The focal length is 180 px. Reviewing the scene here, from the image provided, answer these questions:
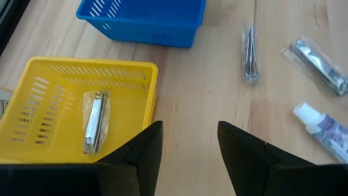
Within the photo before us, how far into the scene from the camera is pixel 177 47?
0.245m

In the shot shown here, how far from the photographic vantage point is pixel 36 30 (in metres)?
0.291

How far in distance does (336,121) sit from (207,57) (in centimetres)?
15.3

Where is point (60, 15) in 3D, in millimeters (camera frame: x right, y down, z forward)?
(-196, -143, 296)

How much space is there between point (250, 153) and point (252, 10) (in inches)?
9.81

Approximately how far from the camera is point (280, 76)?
21.3 centimetres

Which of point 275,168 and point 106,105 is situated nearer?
point 275,168

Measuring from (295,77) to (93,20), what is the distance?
253 millimetres

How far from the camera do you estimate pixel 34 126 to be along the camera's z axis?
0.203 metres

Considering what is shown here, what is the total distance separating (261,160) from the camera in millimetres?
61

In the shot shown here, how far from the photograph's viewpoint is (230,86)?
217mm

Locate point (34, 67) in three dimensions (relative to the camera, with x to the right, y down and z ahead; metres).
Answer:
(-0.161, -0.037, 0.198)

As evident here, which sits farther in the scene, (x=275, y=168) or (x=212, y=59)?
(x=212, y=59)

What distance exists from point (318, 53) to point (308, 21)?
0.161ft

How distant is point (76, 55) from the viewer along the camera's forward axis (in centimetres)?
26.3

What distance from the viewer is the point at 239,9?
0.831 ft

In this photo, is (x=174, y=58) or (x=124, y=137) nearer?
(x=124, y=137)
